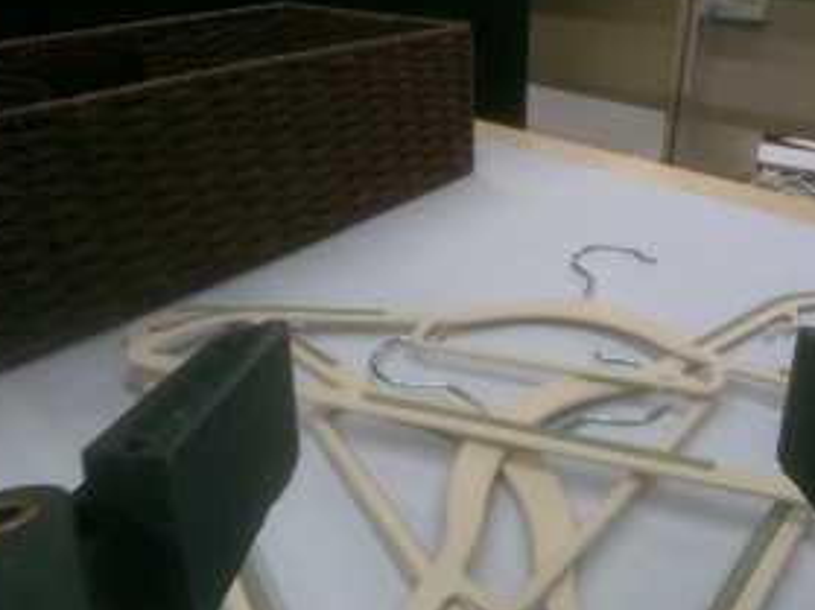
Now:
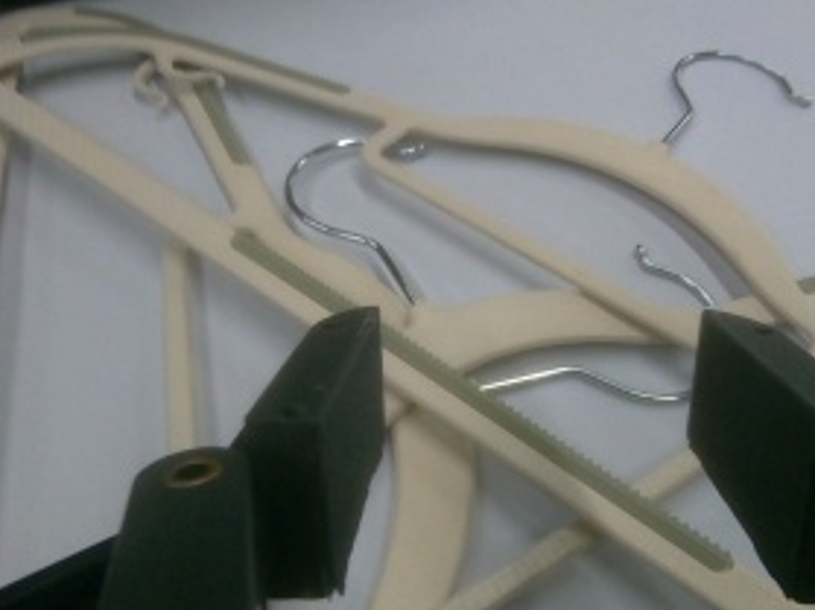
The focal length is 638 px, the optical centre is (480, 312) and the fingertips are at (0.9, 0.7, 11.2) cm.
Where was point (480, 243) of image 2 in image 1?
[504, 370]
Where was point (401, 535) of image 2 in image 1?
[533, 513]
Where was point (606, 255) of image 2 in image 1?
[578, 359]
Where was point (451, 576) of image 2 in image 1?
[571, 522]
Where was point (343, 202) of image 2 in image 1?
[408, 372]
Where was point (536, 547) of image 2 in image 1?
[610, 498]
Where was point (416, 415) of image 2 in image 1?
[512, 458]
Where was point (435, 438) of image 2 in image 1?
[528, 465]
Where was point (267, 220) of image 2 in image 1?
[369, 389]
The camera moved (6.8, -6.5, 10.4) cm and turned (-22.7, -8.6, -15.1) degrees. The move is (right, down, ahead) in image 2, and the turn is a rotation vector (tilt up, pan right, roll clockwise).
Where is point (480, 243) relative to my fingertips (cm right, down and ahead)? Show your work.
Match in image 1: (504, 370)
Lens distortion: small
With the camera's turn undone = (504, 370) rotated by (22.7, 8.6, 15.1) degrees = (622, 130)
Shift in x = 622 - 480 = 142 px
Pixels from centre = 622 - 480 = 142 px
Depth = (focal length · move right - pixels from centre · move ahead) / shift = (638 · 6.8 - 142 · 10.4) / 142 = (4338.4 - 1476.8) / 142 = 2861.6 / 142 = 20.2 cm
Right of the camera = (x - centre x) · depth / focal length = (480 - 480) · 20.2 / 638 = 0.0 cm
Down from the camera = (y - centre y) · depth / focal length = (243 - 312) · 20.2 / 638 = -2.2 cm
Offset = (right, down, depth) - fingertips = (0.0, -2.2, 20.2) - (0.9, 0.7, 11.2) = (-0.9, -2.9, 9.0) cm
If I closed now, would that point be between the fingertips? no
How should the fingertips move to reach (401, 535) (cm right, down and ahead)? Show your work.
Match in image 1: (533, 513)
Lens distortion: small
With the camera's turn undone = (533, 513) rotated by (22.7, 8.6, 15.1) degrees = (606, 277)
Shift in y = 277 - 535 = -258 px
Pixels from centre = 277 - 312 = -35 px
Depth = (focal length · move down - pixels from centre · move ahead) / shift = (638 · (-6.5) - (-35) · 10.4) / (-258) = (-4147 - (-364)) / (-258) = -3783 / (-258) = 14.7 cm
Right of the camera = (x - centre x) · depth / focal length = (401 - 480) · 14.7 / 638 = -1.8 cm
Down from the camera = (y - centre y) · depth / focal length = (535 - 312) · 14.7 / 638 = 5.1 cm
Offset = (right, down, depth) - fingertips = (-1.8, 5.1, 14.7) - (0.9, 0.7, 11.2) = (-2.7, 4.4, 3.5) cm
If I closed now, would that point be between the fingertips? no
